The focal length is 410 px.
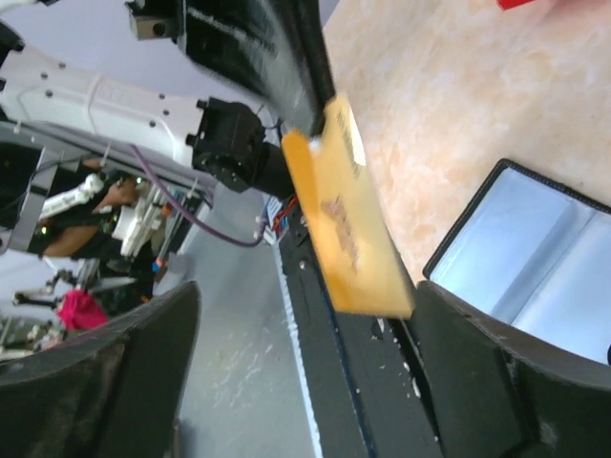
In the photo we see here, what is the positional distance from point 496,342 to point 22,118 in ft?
1.666

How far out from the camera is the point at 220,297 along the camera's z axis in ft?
2.189

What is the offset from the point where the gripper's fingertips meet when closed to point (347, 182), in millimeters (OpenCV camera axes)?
(15, -39, 11)

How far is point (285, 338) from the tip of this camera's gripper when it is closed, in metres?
0.328

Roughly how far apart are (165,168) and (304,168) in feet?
2.391

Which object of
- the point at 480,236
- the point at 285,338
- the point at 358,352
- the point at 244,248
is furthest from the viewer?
the point at 244,248

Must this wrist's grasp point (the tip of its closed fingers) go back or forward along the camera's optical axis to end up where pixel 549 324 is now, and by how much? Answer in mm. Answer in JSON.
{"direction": "forward", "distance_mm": 73}

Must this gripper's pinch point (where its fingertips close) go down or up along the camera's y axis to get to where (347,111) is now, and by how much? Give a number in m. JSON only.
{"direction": "up", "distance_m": 0.066}

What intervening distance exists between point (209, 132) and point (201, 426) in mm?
401

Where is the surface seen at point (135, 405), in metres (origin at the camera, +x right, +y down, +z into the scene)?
(-0.039, 0.041, 0.096)

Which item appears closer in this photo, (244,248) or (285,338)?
(285,338)

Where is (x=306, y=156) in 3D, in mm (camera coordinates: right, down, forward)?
(1, -30, 173)

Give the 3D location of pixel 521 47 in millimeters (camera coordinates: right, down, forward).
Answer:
(165, -139, 309)

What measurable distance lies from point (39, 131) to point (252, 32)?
0.710 meters

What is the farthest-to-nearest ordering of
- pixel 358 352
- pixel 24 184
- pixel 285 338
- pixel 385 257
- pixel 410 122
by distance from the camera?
pixel 24 184
pixel 285 338
pixel 410 122
pixel 358 352
pixel 385 257

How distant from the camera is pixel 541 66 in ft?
0.944

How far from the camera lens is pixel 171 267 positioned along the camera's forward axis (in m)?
0.844

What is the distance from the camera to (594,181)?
0.233 metres

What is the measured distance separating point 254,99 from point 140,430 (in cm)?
13.4

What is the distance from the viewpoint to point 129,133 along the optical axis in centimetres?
44.9

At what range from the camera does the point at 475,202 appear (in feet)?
0.969

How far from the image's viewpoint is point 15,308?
8.810ft

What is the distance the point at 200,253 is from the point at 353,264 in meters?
0.698

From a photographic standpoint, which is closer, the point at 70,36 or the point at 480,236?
the point at 480,236

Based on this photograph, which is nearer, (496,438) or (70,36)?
(496,438)

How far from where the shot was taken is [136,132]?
446 millimetres

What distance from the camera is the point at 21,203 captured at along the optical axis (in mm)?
762
